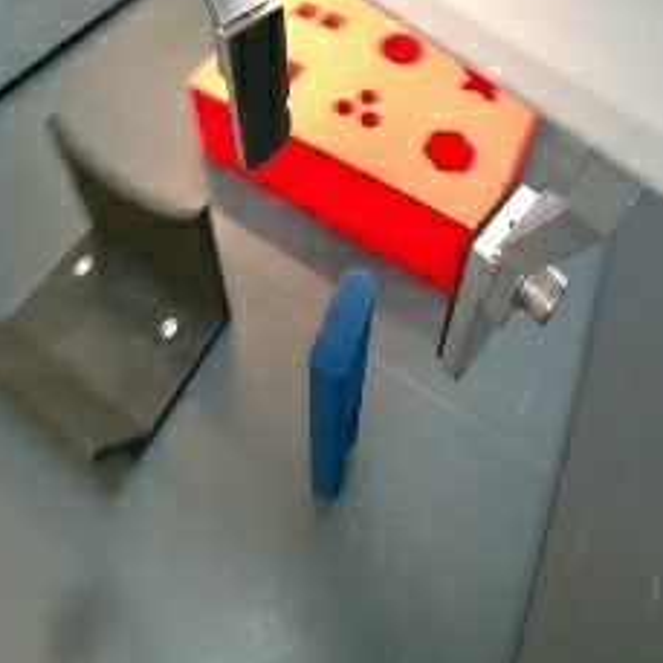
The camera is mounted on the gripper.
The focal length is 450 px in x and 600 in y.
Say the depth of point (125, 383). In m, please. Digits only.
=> 0.266
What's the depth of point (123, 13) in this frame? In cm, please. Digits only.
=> 46.0
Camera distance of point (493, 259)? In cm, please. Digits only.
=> 10.6
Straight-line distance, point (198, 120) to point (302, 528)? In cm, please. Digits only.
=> 24.3
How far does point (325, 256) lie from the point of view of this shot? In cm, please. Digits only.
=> 32.1
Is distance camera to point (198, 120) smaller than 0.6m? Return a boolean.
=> True
